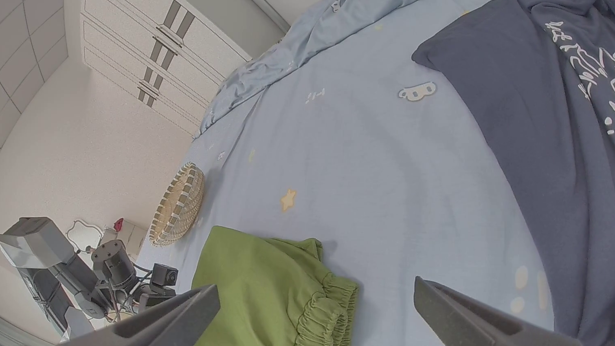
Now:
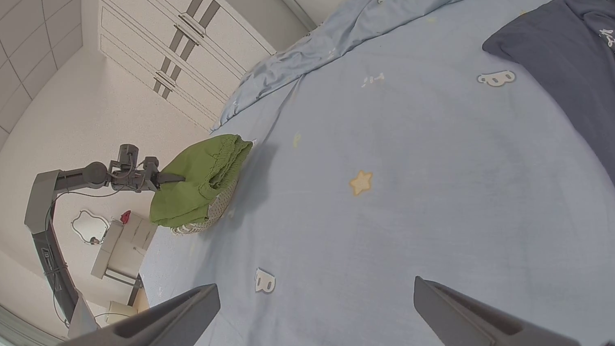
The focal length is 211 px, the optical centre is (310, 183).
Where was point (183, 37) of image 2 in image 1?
[163, 47]
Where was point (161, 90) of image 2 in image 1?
[146, 99]
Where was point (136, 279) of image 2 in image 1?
hidden
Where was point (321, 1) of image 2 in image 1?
[296, 4]
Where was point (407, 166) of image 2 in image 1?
[321, 185]
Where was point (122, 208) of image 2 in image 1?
[115, 216]
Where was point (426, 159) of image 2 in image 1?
[336, 179]
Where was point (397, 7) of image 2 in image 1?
[348, 15]
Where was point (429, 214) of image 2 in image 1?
[329, 232]
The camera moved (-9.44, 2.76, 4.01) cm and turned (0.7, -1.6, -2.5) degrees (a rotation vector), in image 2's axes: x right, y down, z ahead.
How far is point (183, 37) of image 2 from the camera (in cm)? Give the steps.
Same point in image 1: (163, 47)
Lens distortion: too large to triangulate
Depth by eye: about 122.5 cm
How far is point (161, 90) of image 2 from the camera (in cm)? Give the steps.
Same point in image 1: (146, 99)
Lens distortion: too large to triangulate
Depth by eye: about 186.9 cm
